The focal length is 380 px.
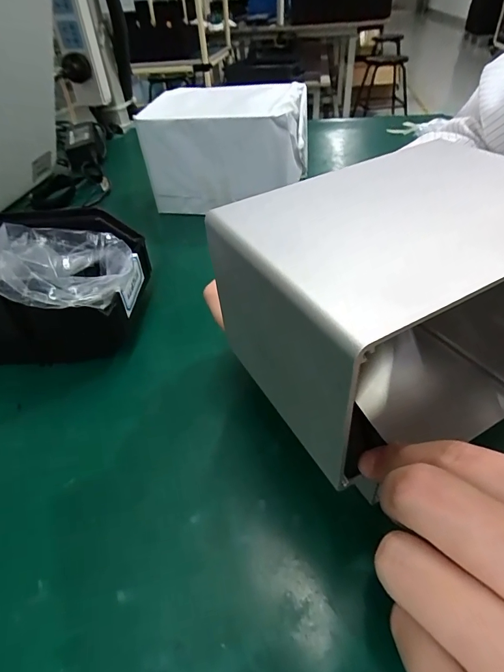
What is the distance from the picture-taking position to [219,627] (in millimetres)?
166

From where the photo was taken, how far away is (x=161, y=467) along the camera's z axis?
226 mm

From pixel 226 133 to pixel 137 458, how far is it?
1.046 feet

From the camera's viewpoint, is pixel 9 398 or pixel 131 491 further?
pixel 9 398

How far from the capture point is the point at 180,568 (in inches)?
7.22

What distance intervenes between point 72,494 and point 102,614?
65 mm

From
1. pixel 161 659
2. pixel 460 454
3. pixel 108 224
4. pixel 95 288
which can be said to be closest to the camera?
pixel 460 454

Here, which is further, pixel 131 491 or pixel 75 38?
pixel 75 38

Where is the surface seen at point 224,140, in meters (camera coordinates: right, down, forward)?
(-0.028, -0.199, 0.390)

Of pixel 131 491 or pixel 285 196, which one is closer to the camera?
pixel 285 196

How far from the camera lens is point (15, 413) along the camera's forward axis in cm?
26.0

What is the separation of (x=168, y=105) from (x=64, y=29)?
1.072 feet

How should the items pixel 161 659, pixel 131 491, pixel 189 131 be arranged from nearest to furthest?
pixel 161 659
pixel 131 491
pixel 189 131

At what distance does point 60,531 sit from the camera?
200 millimetres

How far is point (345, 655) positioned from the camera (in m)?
0.15

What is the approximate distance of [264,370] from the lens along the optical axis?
0.19 meters

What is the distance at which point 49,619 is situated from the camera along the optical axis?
0.17 m

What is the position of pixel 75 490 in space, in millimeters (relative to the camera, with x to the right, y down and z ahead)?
(-100, 87, 217)

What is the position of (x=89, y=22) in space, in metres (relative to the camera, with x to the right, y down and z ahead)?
(-0.251, -0.484, 0.592)

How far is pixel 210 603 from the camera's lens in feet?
0.56

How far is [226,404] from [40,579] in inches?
5.18

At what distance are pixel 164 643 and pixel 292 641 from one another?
0.05 metres

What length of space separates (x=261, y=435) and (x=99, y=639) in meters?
0.12
